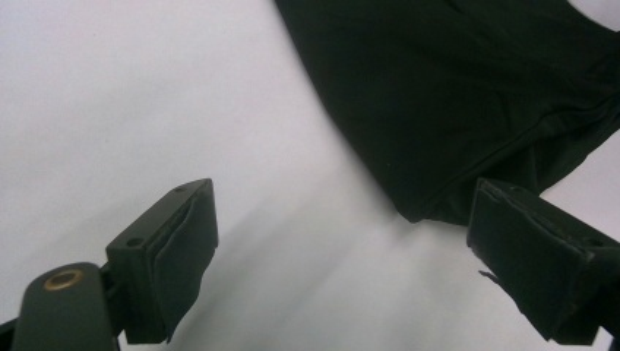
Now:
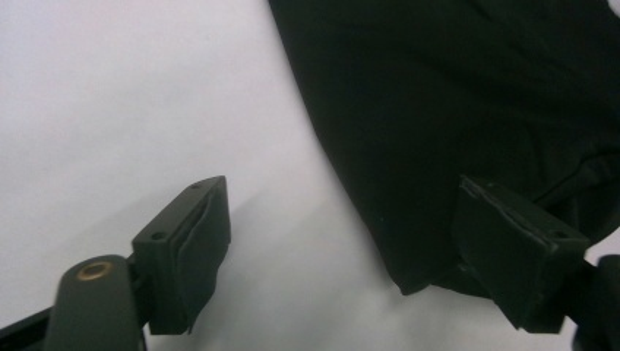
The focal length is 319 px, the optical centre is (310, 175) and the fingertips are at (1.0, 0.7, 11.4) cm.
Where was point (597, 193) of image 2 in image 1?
[551, 144]
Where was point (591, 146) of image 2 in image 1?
[547, 106]
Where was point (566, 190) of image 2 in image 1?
[527, 140]
